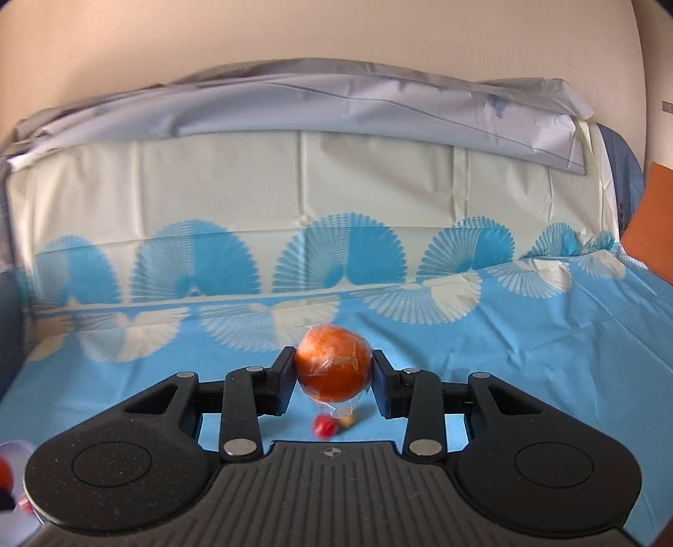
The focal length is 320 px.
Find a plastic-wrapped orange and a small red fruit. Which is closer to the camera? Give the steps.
Plastic-wrapped orange: pixel (332, 357), depth ≈ 12.1 cm
Small red fruit: pixel (326, 426), depth ≈ 34.9 cm
Depths: 12.1 < 34.9
Closer to the camera: plastic-wrapped orange
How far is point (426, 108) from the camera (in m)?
0.55
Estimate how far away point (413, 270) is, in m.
0.66
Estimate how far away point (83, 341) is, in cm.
49.1
